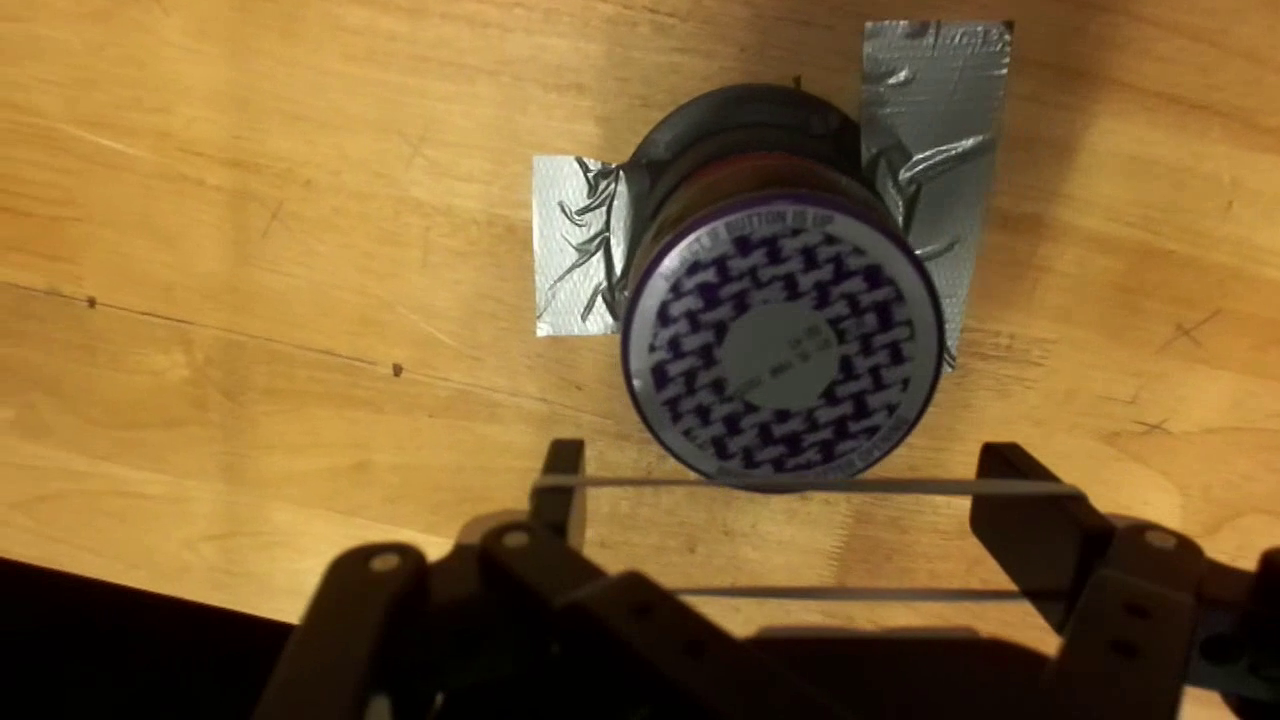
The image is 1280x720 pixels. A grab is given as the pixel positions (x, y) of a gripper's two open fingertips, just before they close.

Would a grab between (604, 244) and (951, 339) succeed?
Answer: Yes

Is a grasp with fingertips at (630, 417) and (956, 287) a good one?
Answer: Yes

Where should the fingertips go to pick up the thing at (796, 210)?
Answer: [[593, 353], [958, 271]]

